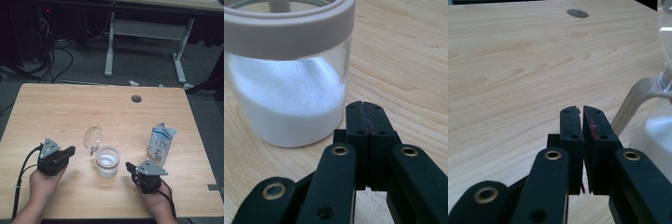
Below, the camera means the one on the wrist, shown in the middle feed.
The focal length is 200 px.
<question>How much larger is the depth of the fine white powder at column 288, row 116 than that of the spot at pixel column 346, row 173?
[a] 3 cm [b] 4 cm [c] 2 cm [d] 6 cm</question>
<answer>[d]</answer>
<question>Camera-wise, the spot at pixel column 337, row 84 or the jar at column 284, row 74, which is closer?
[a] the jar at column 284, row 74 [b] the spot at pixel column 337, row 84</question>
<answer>[a]</answer>
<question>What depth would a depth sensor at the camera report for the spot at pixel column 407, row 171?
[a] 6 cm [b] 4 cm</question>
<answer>[a]</answer>
